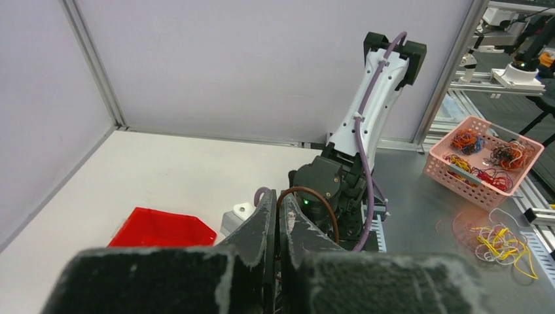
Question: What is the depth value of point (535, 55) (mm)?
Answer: 1146

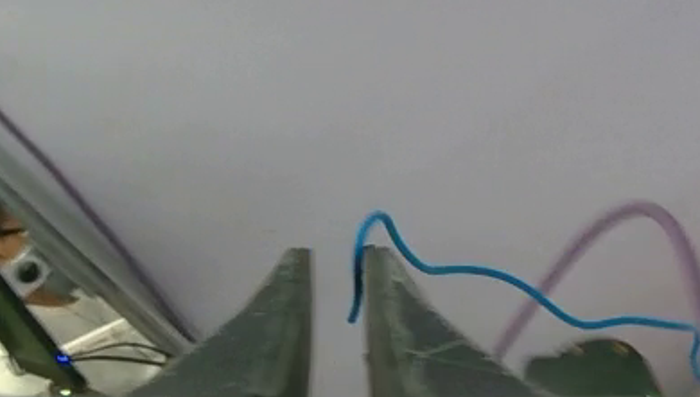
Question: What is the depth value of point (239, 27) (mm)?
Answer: 710

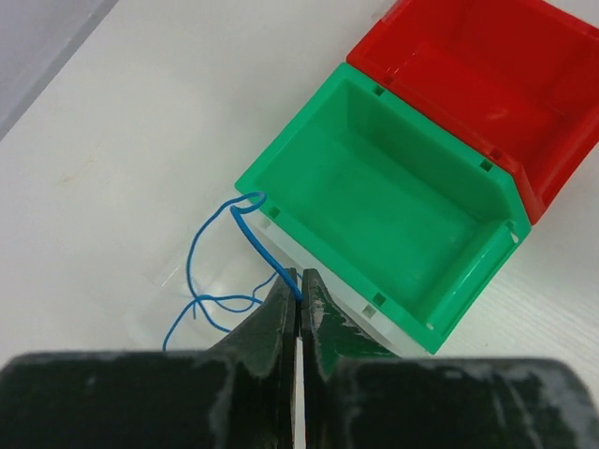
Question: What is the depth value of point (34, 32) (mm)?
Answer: 394

